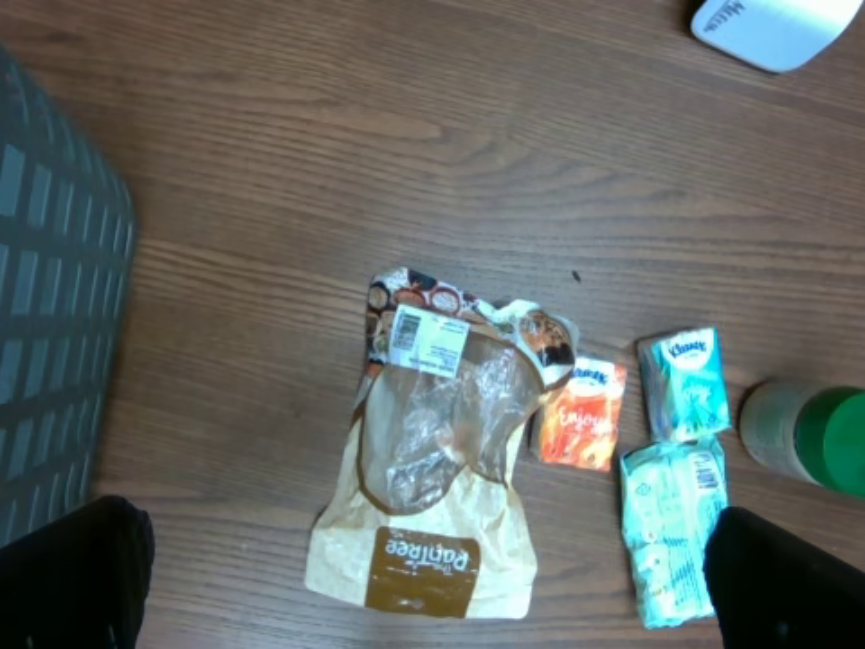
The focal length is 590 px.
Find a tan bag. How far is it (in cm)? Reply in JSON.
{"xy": [418, 541], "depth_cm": 37.5}
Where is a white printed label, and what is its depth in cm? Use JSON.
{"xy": [427, 336], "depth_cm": 37.8}
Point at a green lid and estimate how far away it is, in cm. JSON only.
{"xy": [860, 433], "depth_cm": 35.1}
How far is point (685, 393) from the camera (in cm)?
39.6
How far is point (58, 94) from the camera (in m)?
0.39
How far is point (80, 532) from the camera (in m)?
0.08
